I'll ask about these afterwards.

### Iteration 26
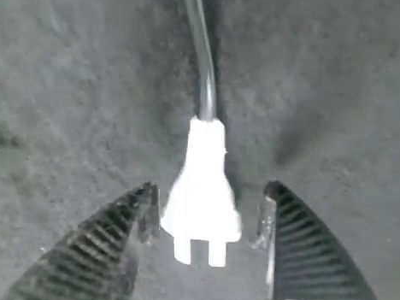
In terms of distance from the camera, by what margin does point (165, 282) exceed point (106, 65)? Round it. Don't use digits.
Two inches.


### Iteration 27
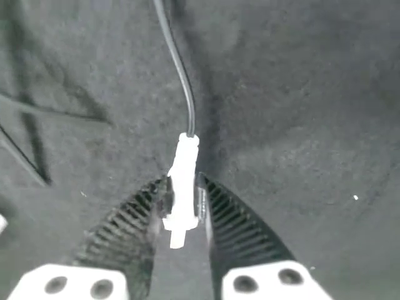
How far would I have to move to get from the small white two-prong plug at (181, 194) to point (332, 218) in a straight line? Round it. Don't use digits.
Three inches.

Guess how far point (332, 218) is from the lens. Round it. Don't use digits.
Six inches.

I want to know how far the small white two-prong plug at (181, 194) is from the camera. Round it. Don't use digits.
Five inches.


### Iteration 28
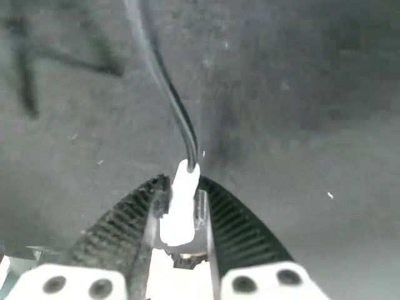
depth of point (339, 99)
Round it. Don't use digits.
Four inches.

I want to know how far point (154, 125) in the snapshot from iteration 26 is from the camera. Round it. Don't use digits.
Five inches.


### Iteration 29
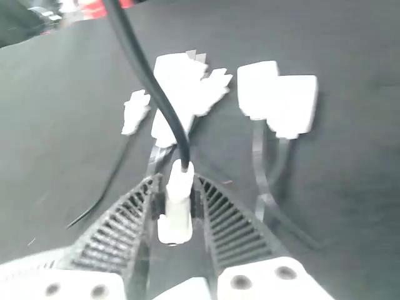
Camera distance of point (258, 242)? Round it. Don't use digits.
Three inches.

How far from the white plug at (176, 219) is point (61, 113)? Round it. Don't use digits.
Fifteen inches.

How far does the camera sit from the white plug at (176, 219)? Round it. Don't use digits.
Five inches.

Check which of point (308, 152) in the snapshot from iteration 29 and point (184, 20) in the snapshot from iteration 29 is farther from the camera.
Point (184, 20) in the snapshot from iteration 29.

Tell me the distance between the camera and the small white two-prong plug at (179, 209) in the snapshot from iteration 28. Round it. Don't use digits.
Five inches.

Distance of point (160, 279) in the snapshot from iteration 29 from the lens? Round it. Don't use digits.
Ten inches.

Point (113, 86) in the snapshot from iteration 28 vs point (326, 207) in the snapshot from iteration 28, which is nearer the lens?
Point (113, 86) in the snapshot from iteration 28.

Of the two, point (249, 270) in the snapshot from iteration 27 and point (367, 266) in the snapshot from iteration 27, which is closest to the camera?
Point (249, 270) in the snapshot from iteration 27.

